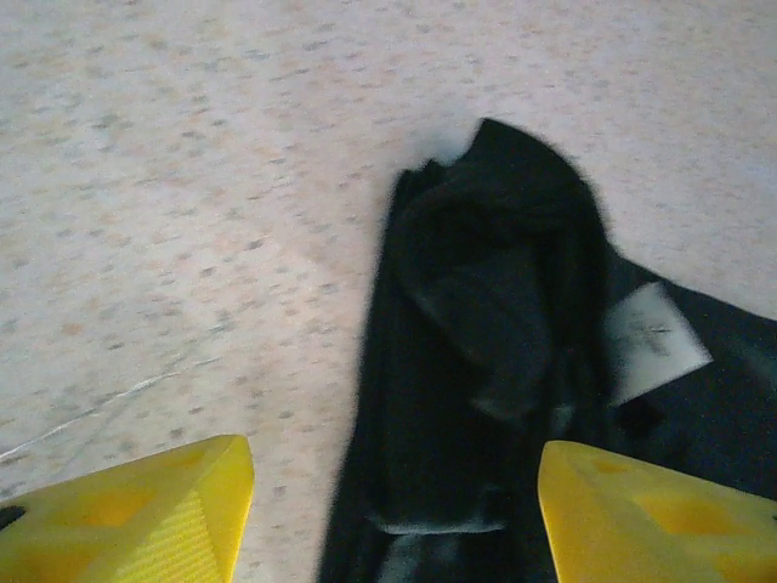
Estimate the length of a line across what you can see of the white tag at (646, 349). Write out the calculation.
Actual size ≈ 2.9 cm
Endpoints: (623, 299), (662, 384)
Apparent size = √((662 − 623)² + (384 − 299)²) = 94 px
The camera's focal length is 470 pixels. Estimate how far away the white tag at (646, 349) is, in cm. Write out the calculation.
Distance from the camera = focal length × actual size / apparent size = 470 × 2.9 / 94 = 14.5 cm
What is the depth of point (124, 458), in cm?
14.4
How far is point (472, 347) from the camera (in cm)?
15.3
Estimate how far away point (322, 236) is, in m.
0.179
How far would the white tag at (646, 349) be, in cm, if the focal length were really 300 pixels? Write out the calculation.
Distance from the camera = focal length × actual size / apparent size = 300 × 2.9 / 94 = 9.3 cm
